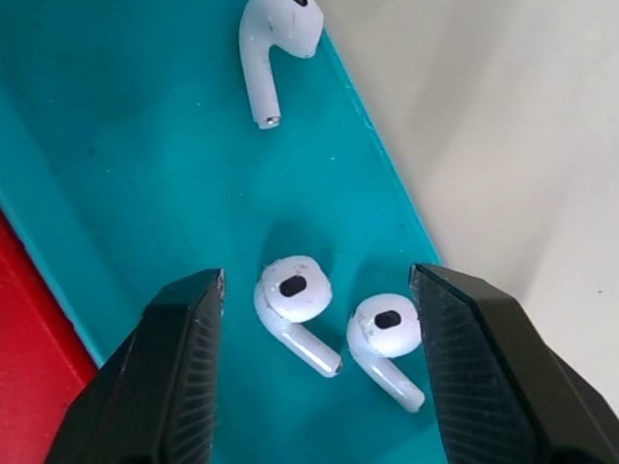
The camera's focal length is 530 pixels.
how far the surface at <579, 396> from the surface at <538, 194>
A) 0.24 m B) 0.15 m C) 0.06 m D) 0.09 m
D
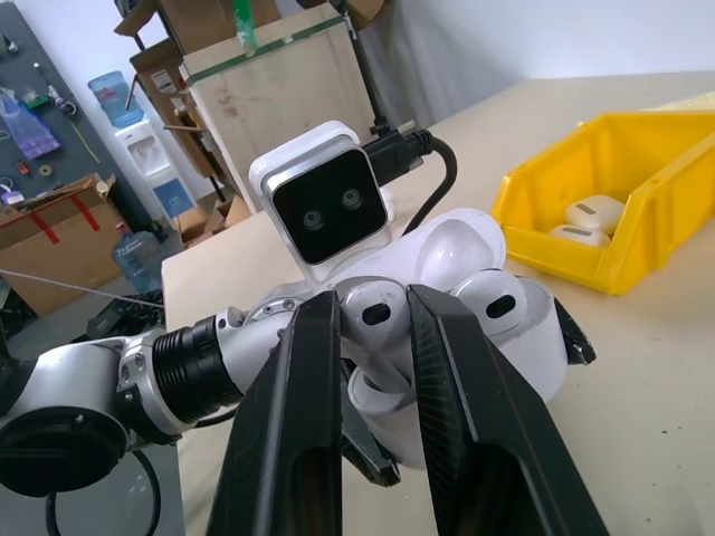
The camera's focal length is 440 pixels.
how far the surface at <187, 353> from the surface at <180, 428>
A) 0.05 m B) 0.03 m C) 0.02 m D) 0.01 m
A
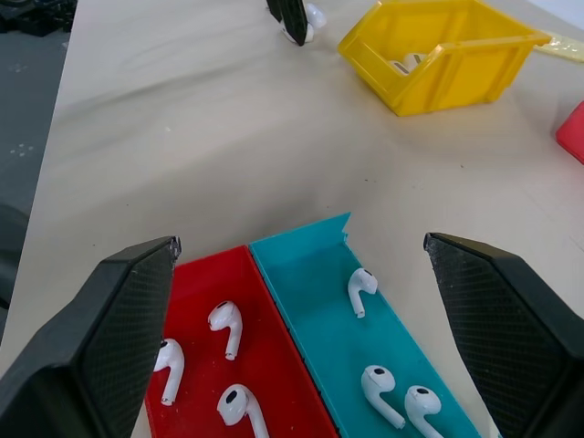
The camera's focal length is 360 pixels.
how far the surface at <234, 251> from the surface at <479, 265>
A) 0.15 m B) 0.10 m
A
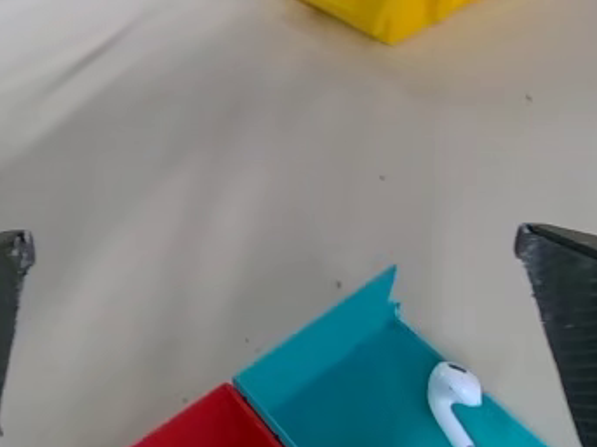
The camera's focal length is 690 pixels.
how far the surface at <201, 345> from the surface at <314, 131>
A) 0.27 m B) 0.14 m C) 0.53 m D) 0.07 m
B
